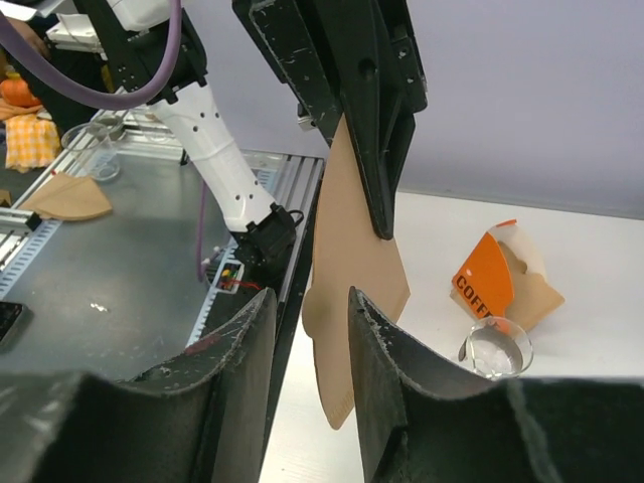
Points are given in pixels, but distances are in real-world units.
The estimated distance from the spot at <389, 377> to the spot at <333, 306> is 3.2 inches.
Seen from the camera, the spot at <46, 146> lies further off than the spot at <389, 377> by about 74.6 inches.
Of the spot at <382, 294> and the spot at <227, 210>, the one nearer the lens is the spot at <382, 294>.
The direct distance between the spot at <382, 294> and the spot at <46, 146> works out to 91.7 inches.
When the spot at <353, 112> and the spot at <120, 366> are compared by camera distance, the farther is the spot at <120, 366>.
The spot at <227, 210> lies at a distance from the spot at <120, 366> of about 11.3 inches.
